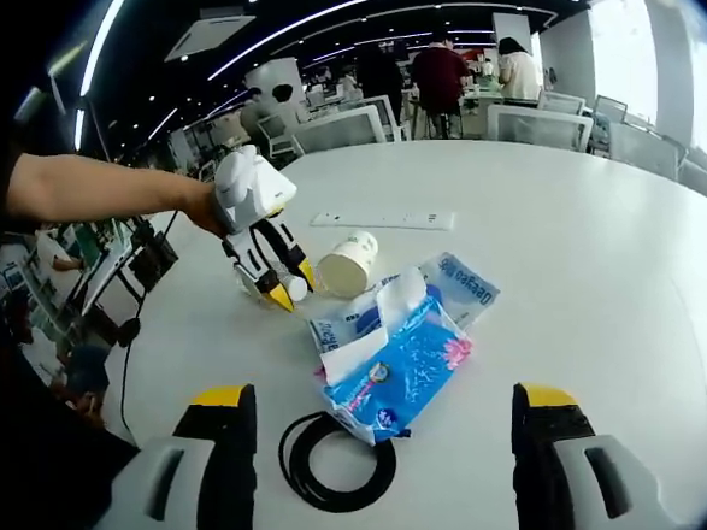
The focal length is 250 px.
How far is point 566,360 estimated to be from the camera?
19.5cm

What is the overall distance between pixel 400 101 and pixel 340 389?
126.22 inches

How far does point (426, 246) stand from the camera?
1.330 feet

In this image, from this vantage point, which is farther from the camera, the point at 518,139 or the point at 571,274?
the point at 518,139

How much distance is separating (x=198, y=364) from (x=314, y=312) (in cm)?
22.3

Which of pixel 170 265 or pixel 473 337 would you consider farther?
pixel 170 265

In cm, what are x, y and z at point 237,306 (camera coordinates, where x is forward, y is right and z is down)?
(41.9, -20.8, 7.2)

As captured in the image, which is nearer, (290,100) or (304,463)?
(304,463)

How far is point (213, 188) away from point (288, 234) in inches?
4.38

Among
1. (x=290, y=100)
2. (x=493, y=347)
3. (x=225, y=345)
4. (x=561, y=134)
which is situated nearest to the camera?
(x=493, y=347)

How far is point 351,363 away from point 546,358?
0.22 meters

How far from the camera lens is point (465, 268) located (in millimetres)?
304

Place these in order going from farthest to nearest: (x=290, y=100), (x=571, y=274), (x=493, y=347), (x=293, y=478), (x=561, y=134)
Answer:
1. (x=290, y=100)
2. (x=561, y=134)
3. (x=571, y=274)
4. (x=493, y=347)
5. (x=293, y=478)

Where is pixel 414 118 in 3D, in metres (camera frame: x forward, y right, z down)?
(2.864, 0.755, -1.923)

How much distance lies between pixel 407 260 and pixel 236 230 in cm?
25.6

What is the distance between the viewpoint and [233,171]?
0.630ft

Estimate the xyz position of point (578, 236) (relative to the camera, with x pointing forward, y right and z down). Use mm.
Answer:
(322, 399, -56)

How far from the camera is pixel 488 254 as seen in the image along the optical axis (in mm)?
353

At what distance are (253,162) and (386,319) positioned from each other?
0.607 feet

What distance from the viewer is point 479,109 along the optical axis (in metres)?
2.52

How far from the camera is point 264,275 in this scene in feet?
0.92

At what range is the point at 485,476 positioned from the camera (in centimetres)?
14.6

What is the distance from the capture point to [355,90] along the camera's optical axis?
10.747 feet
